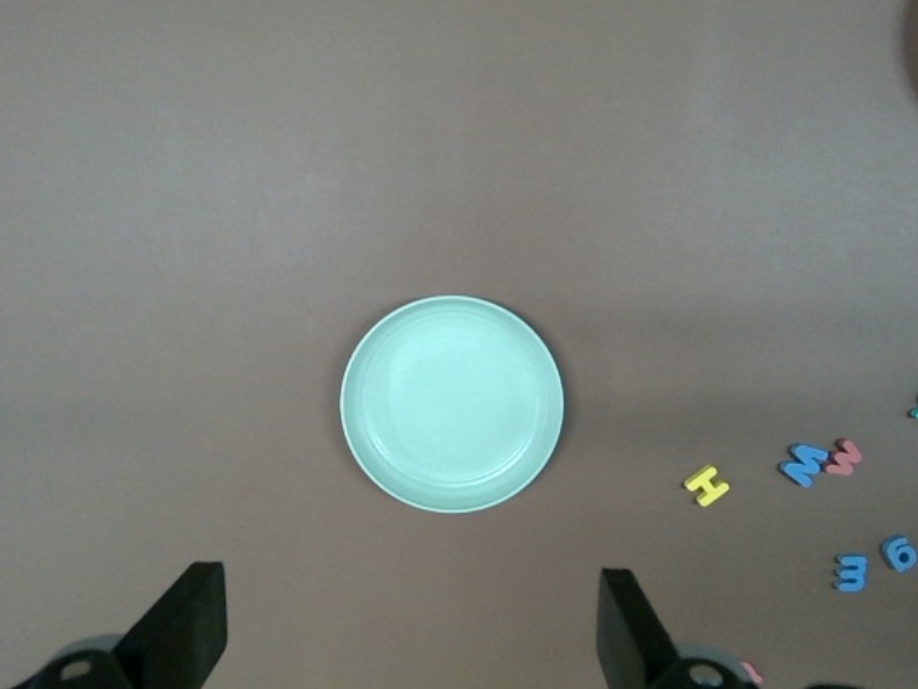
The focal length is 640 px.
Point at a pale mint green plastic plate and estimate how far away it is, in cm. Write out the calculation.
Position in the image: (451, 392)
Edge pixels: (340, 404), (562, 404)
Apparent span = 562 − 340 = 222 px
Real span ≈ 20.1 cm
Distance = focal length × real span / apparent span = 640 × 20.1 / 222 = 57.9 cm
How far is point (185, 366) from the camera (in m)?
0.59
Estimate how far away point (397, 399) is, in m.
0.58
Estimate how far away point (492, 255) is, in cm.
56.8
